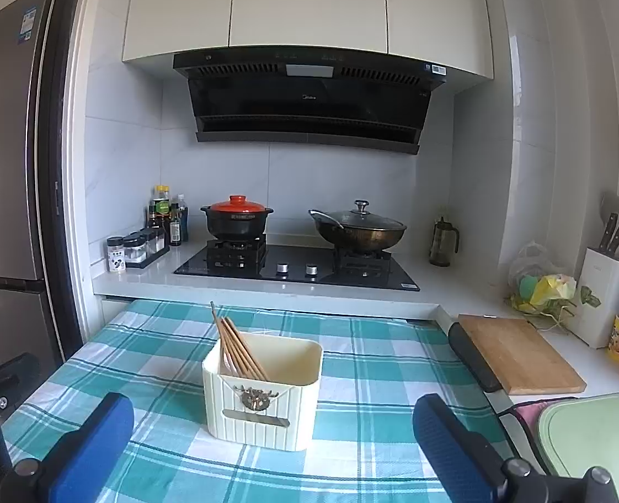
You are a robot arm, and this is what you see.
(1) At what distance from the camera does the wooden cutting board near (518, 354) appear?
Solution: 23.8 inches
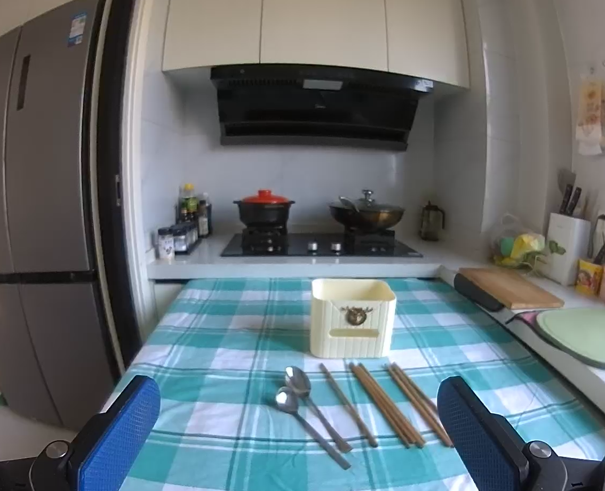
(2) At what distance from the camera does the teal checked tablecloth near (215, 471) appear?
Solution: 13.2 inches
